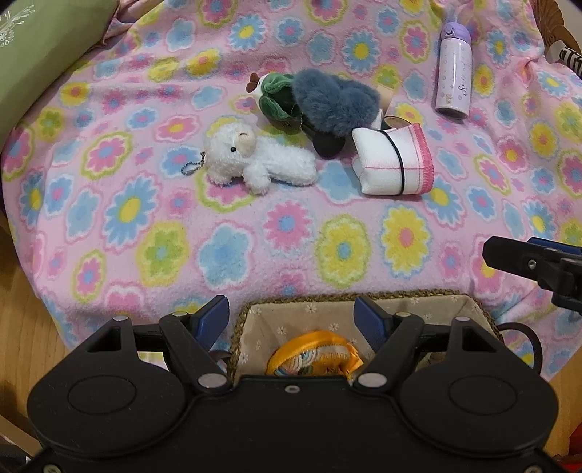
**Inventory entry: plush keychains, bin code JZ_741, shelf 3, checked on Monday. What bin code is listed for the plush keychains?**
JZ_741

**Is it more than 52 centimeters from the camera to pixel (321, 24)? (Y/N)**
N.

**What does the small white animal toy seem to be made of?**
It seems to be made of soft, fuzzy plush fabric.

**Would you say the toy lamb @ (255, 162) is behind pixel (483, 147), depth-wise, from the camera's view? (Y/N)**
N.

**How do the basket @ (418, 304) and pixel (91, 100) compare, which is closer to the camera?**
The basket @ (418, 304).

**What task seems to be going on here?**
Sorting small items into a container

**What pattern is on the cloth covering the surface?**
It has a pattern of colourful daisy-like flowers on a pink background.

